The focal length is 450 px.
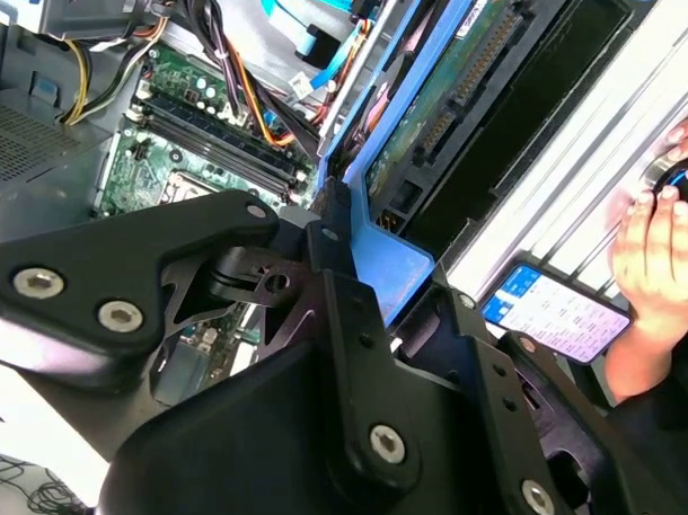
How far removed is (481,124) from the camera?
119 millimetres

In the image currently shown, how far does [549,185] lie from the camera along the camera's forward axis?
423 mm

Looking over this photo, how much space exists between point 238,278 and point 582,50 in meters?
0.100

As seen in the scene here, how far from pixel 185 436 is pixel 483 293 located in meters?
0.454

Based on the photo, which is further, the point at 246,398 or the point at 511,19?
the point at 511,19

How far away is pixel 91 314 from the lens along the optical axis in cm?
6.4

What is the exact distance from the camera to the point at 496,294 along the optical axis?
0.467 metres

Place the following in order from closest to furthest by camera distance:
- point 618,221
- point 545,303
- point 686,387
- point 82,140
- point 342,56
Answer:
point 342,56 → point 82,140 → point 618,221 → point 545,303 → point 686,387

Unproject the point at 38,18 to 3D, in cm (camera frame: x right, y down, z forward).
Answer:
(-15.0, -11.8, 21.6)

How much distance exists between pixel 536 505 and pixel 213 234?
75mm

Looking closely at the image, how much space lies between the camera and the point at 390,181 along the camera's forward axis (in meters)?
0.131

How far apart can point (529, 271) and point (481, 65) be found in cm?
37.7

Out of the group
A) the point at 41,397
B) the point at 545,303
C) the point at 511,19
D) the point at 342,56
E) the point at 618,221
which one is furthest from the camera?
the point at 545,303

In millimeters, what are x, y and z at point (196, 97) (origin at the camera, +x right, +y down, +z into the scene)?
(-121, -132, 364)

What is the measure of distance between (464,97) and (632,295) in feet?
1.442

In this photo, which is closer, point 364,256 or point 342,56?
point 364,256

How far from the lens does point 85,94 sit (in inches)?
13.78

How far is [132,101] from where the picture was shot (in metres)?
0.356

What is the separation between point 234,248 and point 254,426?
1.77 inches

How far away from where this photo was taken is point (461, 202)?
12.9 centimetres

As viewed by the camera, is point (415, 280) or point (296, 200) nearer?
point (415, 280)

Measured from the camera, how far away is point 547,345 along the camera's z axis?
0.504 metres

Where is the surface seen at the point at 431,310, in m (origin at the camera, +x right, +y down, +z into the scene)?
(0.025, 0.015, 0.127)
